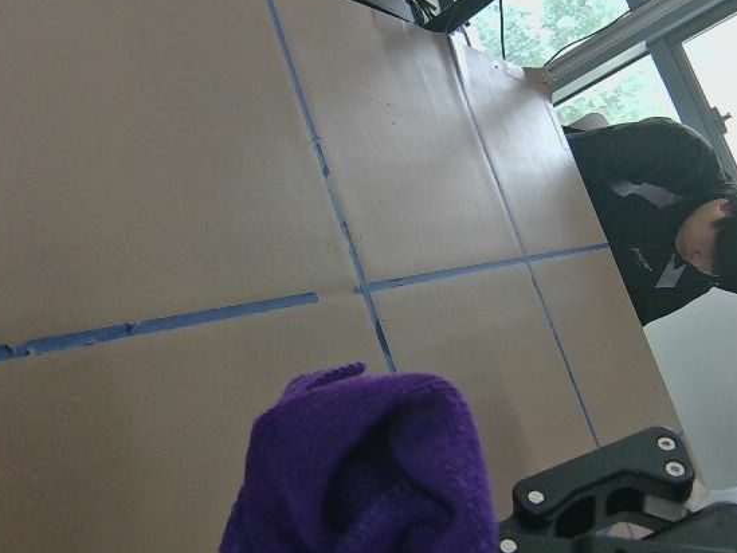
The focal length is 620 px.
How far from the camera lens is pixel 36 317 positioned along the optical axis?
411 millimetres

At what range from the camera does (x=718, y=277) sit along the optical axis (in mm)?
1445

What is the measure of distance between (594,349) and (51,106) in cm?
87.8

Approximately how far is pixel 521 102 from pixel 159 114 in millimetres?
844

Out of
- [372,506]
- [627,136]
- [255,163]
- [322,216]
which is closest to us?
[372,506]

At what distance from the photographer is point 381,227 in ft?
2.365

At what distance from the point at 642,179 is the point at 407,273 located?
101.0 centimetres

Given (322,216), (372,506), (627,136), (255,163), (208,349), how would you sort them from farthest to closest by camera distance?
(627,136) > (322,216) > (255,163) > (208,349) > (372,506)

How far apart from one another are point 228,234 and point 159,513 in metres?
0.233

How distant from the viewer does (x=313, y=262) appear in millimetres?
618

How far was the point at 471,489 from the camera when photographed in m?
0.166

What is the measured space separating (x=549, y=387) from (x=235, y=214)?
1.766 ft

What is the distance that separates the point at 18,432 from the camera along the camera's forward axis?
380mm

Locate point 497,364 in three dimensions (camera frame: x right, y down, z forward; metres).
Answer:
(0.166, 0.114, 0.802)

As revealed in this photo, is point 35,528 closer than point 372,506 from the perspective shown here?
No

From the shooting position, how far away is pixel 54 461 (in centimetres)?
38.9

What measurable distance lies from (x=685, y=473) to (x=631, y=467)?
18 millimetres

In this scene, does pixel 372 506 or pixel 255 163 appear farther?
pixel 255 163

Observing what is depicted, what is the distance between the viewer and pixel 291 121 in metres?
0.669

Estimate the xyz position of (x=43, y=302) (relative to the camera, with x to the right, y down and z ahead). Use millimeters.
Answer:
(-213, 17, 418)

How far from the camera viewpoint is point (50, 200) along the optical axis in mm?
444

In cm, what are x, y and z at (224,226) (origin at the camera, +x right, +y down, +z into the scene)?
(-12.6, -4.4, 55.2)

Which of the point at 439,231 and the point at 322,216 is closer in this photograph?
the point at 322,216
